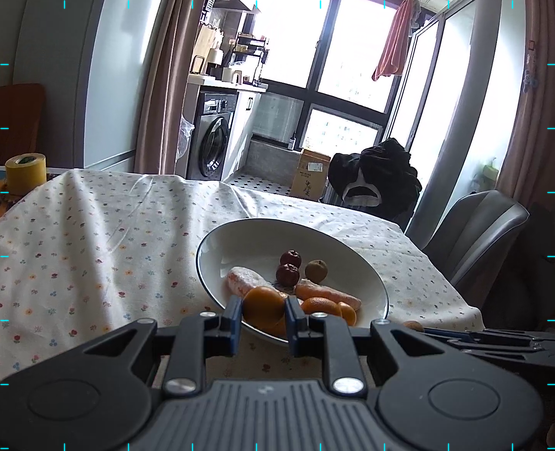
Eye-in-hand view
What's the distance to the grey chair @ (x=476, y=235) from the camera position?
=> 0.978 m
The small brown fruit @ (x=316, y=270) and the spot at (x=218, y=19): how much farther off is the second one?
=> 1.900 m
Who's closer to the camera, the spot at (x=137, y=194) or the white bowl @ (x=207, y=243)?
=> the white bowl @ (x=207, y=243)
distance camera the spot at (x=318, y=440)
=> 0.042 m
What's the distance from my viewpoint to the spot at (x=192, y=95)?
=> 1.424 m
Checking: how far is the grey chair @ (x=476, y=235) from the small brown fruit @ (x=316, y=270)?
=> 1.020 m
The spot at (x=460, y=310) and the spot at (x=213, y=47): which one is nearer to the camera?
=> the spot at (x=460, y=310)
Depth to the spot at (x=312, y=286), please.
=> 0.291 m
